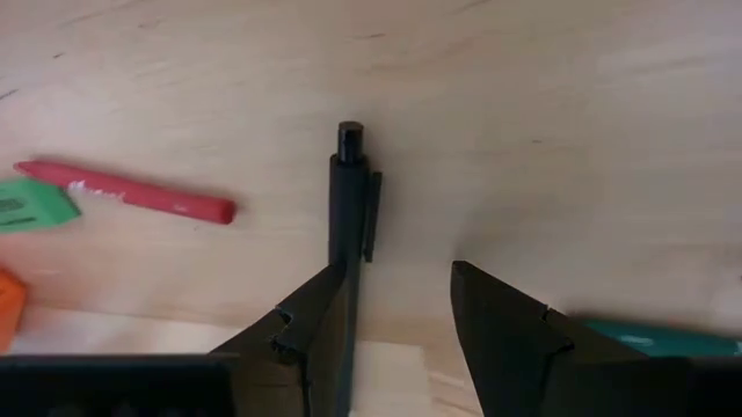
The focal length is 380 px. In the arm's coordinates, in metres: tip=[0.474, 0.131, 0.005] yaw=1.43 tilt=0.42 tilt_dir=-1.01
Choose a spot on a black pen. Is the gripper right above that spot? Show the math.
Black pen: pixel (346, 220)
Where the gripper would land: (409, 260)
Gap right in the picture ~ -0.017 m
Gap up in the picture ~ 0.016 m
Picture right, in the arm's axes = (cos(yaw), sin(yaw)) = (cos(1.43), sin(1.43)) = (0.140, 0.990)
Picture up, in the arm's axes = (-sin(yaw), cos(yaw)) = (-0.990, 0.140)
Move = gap right * picture right + gap up * picture up = -0.017 * (0.140, 0.990) + 0.016 * (-0.990, 0.140) = (-0.018, -0.015) m
Goal = tip + move = (0.474, 0.131) + (-0.018, -0.015) = (0.456, 0.116) m
Distance to move = sqrt((-0.018)**2 + (-0.015)**2) = 0.023 m
Lined up (within 0.02 m)? 0.023 >= 0.02, so no
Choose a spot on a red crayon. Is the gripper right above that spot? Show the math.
Red crayon: pixel (129, 192)
Where the gripper would land: (409, 260)
Gap right in the picture ~ -0.095 m
Gap up in the picture ~ 0.010 m
Picture right, in the arm's axes = (cos(yaw), sin(yaw)) = (cos(1.43), sin(1.43)) = (0.140, 0.990)
Picture up, in the arm's axes = (-sin(yaw), cos(yaw)) = (-0.990, 0.140)
Move = gap right * picture right + gap up * picture up = -0.095 * (0.140, 0.990) + 0.010 * (-0.990, 0.140) = (-0.023, -0.093) m
Goal = tip + move = (0.474, 0.131) + (-0.023, -0.093) = (0.451, 0.038) m
Distance to move = sqrt((-0.023)**2 + (-0.093)**2) = 0.096 m
Lined up (within 0.02 m)? 0.096 >= 0.02, so no
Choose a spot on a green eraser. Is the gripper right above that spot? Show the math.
Green eraser: pixel (29, 206)
Where the gripper would land: (409, 260)
Gap right in the picture ~ -0.152 m
Gap up in the picture ~ -0.006 m, ignoring height (the point only appears above the landing spot because of the viewpoint)
Picture right, in the arm's axes = (cos(yaw), sin(yaw)) = (cos(1.43), sin(1.43)) = (0.140, 0.990)
Picture up, in the arm's axes = (-sin(yaw), cos(yaw)) = (-0.990, 0.140)
Move = gap right * picture right + gap up * picture up = -0.152 * (0.140, 0.990) + (-0.006) * (-0.990, 0.140) = (-0.015, -0.151) m
Goal = tip + move = (0.474, 0.131) + (-0.015, -0.151) = (0.459, -0.020) m
Distance to move = sqrt((-0.015)**2 + (-0.151)**2) = 0.152 m
Lined up (within 0.02 m)? 0.152 >= 0.02, so no
